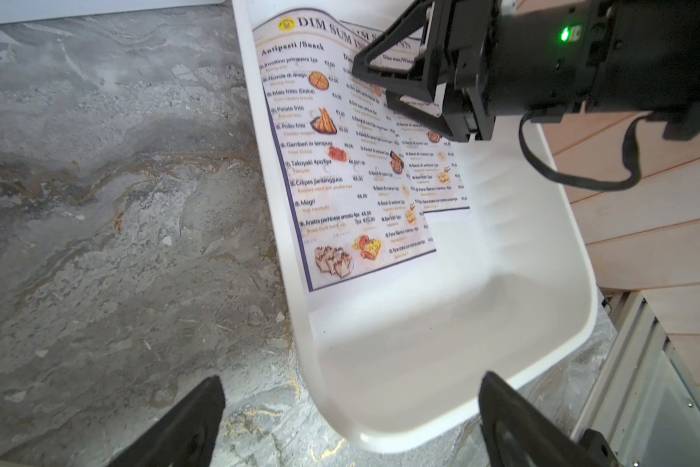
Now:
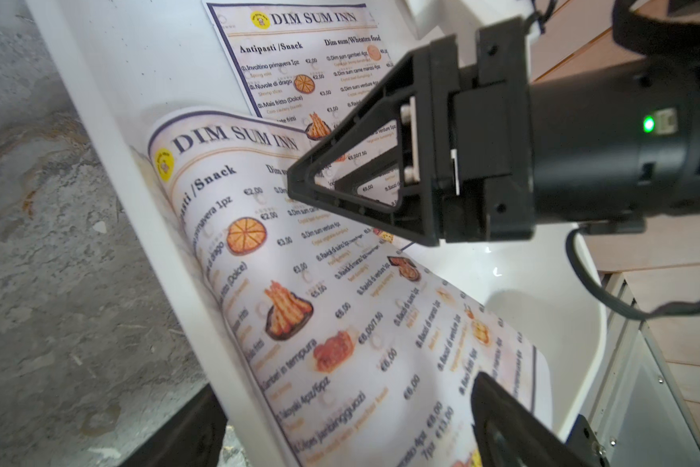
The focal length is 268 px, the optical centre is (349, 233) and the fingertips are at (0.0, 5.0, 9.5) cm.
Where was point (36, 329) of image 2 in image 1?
[120, 319]
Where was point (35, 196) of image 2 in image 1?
[123, 216]
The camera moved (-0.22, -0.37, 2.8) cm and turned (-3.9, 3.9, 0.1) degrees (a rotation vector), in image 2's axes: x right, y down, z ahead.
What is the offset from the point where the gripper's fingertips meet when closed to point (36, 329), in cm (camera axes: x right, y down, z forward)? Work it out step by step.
In image 1: (120, 319)
Lens distortion: small
With the camera's turn undone = (120, 319) rotated by (3.9, -3.9, -0.1) degrees = (92, 304)
Disparity in x = 92 − 36 = 56 px
Pixels from centre = 92 − 349 = -257 px
Depth = (focal length × move right − pixels from centre × move ahead) ÷ disparity = (268 × (-0.22) − (-257) × 2.8) ÷ 56 = (-58.96 − (-719.6)) ÷ 56 = 660.64 ÷ 56 = 11.8 cm
Right of the camera ≈ -13.9 cm
Down from the camera ≈ 4.0 cm
Offset = (right, down, depth) − fingertips = (-13.9, 4.0, 11.8) − (0.0, 5.0, 9.5) = (-13.9, -1.0, 2.3) cm
Between the fingers? no
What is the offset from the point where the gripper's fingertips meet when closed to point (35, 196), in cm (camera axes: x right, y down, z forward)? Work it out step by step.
In image 1: (123, 216)
Lens distortion: small
With the camera's turn undone = (123, 216) rotated by (3.9, -3.9, -0.1) degrees = (88, 196)
Disparity in x = 88 − 35 = 53 px
Pixels from centre = 88 − 349 = -261 px
Depth = (focal length × move right − pixels from centre × move ahead) ÷ disparity = (268 × (-0.22) − (-261) × 2.8) ÷ 53 = (-58.96 − (-730.8)) ÷ 53 = 671.84 ÷ 53 = 12.7 cm
Right of the camera = (x − centre x) × depth ÷ focal length = (35 − 349) × 12.7 ÷ 268 = -14.9 cm
Down from the camera = (y − centre y) × depth ÷ focal length = (196 − 233) × 12.7 ÷ 268 = -1.8 cm
Offset = (right, down, depth) − fingertips = (-14.9, -1.8, 12.7) − (0.0, 5.0, 9.5) = (-14.9, -6.8, 3.2) cm
Between the fingers? no
